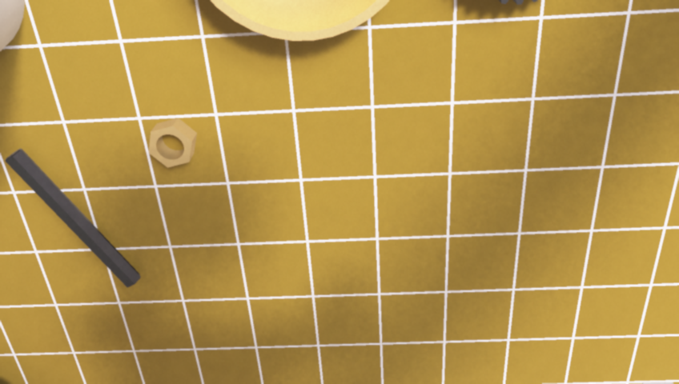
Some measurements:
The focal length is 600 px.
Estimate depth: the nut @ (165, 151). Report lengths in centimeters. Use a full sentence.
Relative to the camera, the nut @ (165, 151) sits at a depth of 23.9 cm.
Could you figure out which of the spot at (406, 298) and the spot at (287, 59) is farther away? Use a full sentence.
Of the spot at (406, 298) and the spot at (287, 59), the one with the larger depth is the spot at (406, 298).
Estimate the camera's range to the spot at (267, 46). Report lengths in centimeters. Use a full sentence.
The spot at (267, 46) sits 22.1 cm from the camera.
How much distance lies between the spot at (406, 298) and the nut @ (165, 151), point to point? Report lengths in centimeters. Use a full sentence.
Taking depth into account, the spot at (406, 298) and the nut @ (165, 151) are 12.7 cm apart.
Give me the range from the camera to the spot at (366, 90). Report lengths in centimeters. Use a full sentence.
The camera is separated from the spot at (366, 90) by 22.9 cm.
